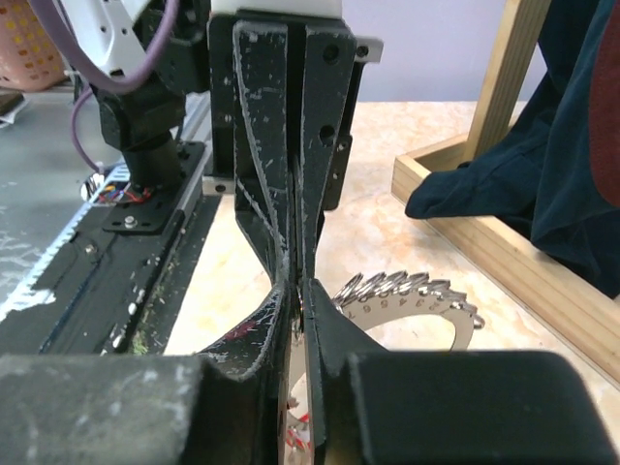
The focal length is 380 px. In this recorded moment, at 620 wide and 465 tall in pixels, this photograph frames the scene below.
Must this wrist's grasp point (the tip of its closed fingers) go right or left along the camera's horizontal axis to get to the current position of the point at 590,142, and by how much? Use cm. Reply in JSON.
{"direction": "right", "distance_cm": 16.8}

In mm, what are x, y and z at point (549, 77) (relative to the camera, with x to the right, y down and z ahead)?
(266, -176, 416)

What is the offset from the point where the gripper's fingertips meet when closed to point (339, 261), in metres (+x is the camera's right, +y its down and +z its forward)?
(0.034, 0.006, 0.238)

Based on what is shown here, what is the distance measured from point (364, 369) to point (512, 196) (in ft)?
1.18

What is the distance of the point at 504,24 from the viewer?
14.20 inches

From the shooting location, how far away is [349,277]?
37.0cm

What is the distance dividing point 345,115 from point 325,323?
0.407 ft

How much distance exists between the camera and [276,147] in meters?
0.16

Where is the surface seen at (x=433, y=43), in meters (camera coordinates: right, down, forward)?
(0.213, -0.331, 0.648)

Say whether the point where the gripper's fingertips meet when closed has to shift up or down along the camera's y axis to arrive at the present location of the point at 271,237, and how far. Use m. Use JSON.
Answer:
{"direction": "up", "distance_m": 0.019}

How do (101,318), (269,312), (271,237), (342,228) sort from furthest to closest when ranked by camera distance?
1. (342,228)
2. (101,318)
3. (271,237)
4. (269,312)

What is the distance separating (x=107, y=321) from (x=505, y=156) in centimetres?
40.7

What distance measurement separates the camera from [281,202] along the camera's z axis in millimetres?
159

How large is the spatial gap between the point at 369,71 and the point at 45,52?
63.3 cm

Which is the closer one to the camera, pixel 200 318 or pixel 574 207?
pixel 574 207

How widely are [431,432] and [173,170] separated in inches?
19.29

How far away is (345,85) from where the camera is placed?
161 mm

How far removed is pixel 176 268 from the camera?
16.15 inches

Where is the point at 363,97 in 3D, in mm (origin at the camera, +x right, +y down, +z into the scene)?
(102, -262, 719)

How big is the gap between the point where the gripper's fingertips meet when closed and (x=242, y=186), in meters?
0.07

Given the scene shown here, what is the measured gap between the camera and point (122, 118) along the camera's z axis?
392 mm

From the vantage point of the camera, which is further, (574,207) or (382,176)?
(382,176)

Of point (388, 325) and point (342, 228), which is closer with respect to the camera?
point (388, 325)

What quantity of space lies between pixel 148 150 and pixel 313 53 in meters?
0.34

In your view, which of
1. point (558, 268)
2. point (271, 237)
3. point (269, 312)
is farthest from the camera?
point (558, 268)

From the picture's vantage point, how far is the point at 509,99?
1.363 ft

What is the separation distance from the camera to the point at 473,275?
0.37 meters
